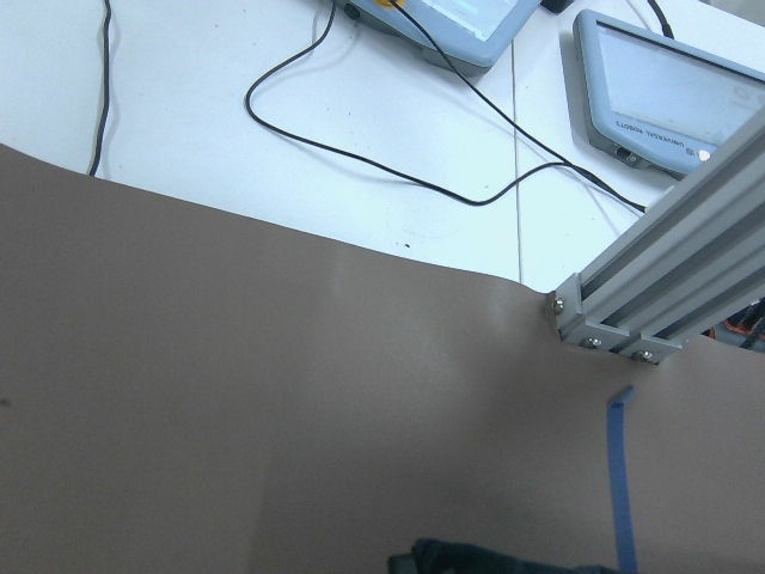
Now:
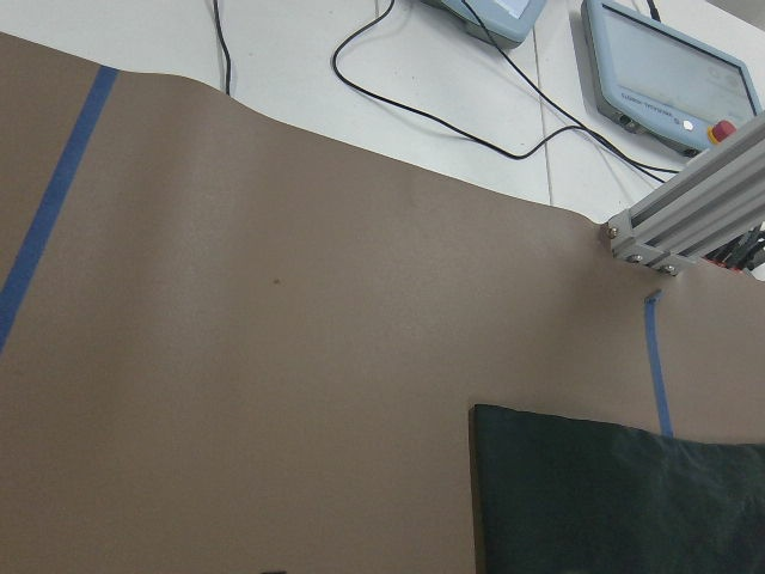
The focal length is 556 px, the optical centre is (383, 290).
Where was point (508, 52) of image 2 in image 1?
[476, 80]
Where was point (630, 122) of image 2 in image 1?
[630, 155]
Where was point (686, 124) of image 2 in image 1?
[702, 155]
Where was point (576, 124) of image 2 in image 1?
[559, 161]
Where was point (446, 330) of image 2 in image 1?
[272, 466]
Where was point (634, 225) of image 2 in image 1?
[583, 296]
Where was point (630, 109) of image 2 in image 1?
[628, 139]
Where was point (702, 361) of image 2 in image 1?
[697, 493]
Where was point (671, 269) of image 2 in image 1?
[648, 356]
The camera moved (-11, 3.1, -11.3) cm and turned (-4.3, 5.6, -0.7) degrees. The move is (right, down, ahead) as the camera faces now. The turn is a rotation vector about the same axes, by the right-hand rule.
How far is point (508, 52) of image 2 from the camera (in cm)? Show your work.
Match in image 1: (476, 80)
Lens distortion: small
Corrected for the turn = (476, 80) rotated by (4.3, -5.6, 0.7) degrees = (426, 35)
Parallax in x = 426 - 508 = -82 px
Pixels from centre = 426 - 383 = 43 px
Depth = (focal length × move right - pixels from centre × move ahead) / parallax = (556 × (-11) - 43 × (-11.3)) / (-82) = (-6116 - (-485.9)) / (-82) = -5630.1 / (-82) = 68.7 cm
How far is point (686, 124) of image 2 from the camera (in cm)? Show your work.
Match in image 1: (702, 155)
Lens distortion: small
Corrected for the turn = (702, 155) rotated by (4.3, -5.6, 0.7) degrees = (641, 121)
Parallax in x = 641 - 686 = -45 px
Pixels from centre = 641 - 383 = 258 px
Depth = (focal length × move right - pixels from centre × move ahead) / parallax = (556 × (-11) - 258 × (-11.3)) / (-45) = (-6116 - (-2915.4)) / (-45) = -3200.6 / (-45) = 71.1 cm
